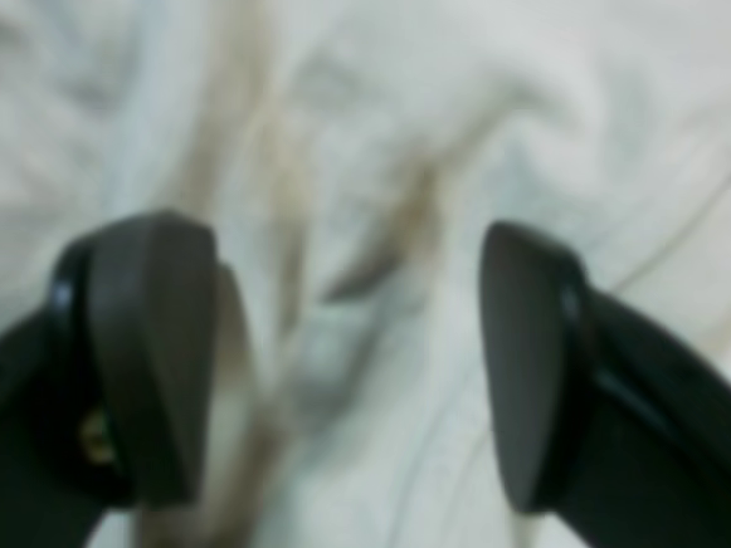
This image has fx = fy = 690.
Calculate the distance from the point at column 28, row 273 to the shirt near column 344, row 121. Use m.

Roughly 0.072 meters.

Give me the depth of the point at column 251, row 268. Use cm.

About 14.3 centimeters from the camera.

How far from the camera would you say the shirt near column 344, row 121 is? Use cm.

It's 14.6 centimeters away.

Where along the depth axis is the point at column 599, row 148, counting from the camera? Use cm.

I'd estimate 15.4 centimeters.

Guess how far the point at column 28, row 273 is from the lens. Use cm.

Its depth is about 13.9 centimeters.

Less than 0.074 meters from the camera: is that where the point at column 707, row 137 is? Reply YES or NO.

NO

